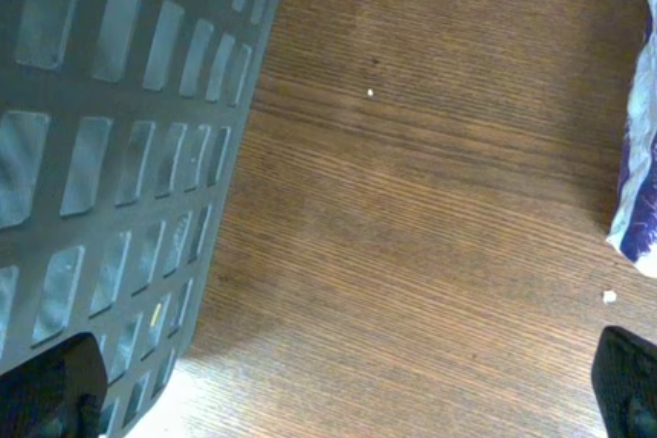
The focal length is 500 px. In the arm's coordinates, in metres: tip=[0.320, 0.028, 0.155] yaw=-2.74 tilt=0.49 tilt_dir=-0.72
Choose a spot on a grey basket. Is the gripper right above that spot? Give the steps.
Grey basket: pixel (67, 22)
Going straight down, the gripper lands at: (424, 242)
Gap right in the image ≈ -0.067 m
Gap up in the image ≈ 0.070 m
Image right, in the arm's axes = (cos(yaw), sin(yaw)) = (cos(-2.74), sin(-2.74)) = (-0.920, -0.391)
Image up, in the arm's axes = (-sin(yaw), cos(yaw)) = (0.391, -0.920)
Move = gap right * image right + gap up * image up = -0.067 * (-0.920, -0.391) + 0.070 * (0.391, -0.920) = (0.089, -0.038) m
Target = tip + move = (0.320, 0.028) + (0.089, -0.038) = (0.409, -0.010) m
Length of the move = sqrt(0.089^2 + (-0.038)^2) = 0.097 m
Lined up (within 0.02 m)? 0.097 >= 0.02, so no
